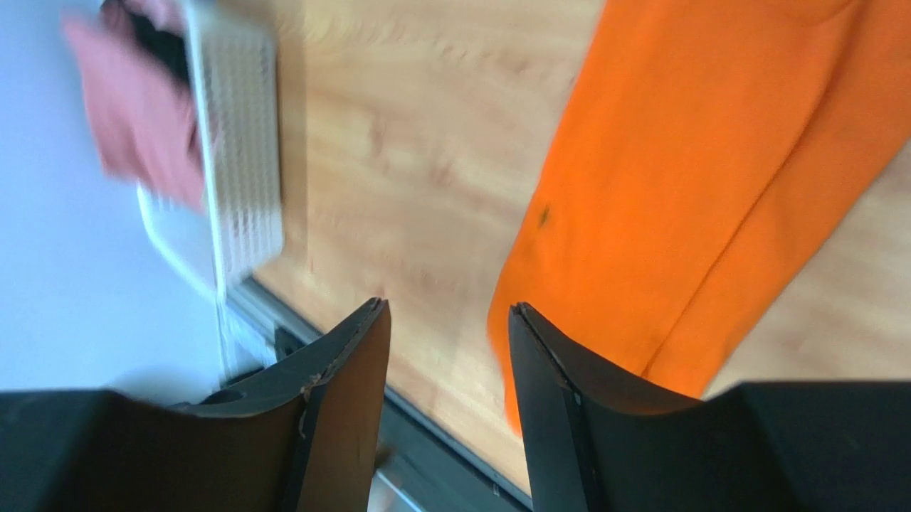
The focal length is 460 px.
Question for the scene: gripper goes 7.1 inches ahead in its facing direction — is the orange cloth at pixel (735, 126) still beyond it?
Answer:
no
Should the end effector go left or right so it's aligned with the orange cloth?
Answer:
right
